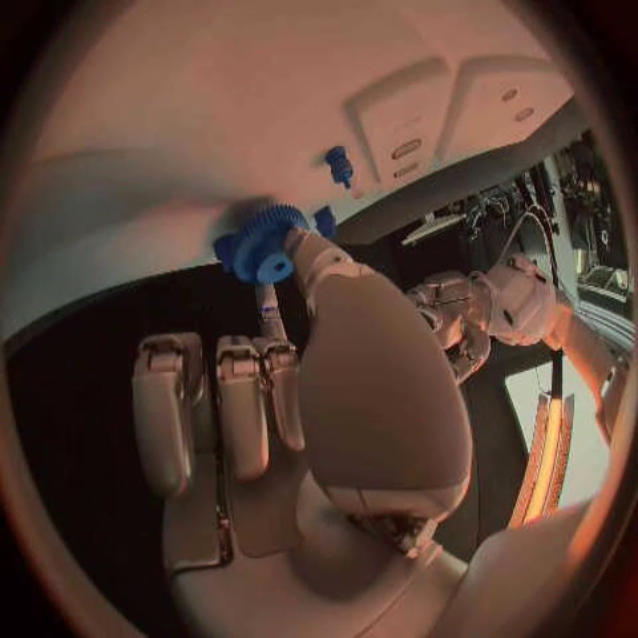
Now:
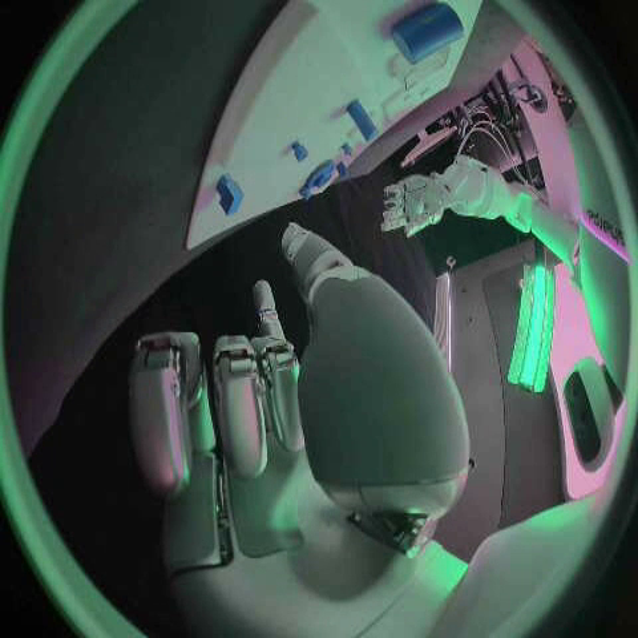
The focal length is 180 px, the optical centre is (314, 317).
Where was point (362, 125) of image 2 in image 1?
moved
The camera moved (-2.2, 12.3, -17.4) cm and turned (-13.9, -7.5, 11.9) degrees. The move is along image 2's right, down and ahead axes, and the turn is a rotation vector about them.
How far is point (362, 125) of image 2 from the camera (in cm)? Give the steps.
Same point in image 1: it moved, so can't triangulate
Depth ≈ 12.9 cm
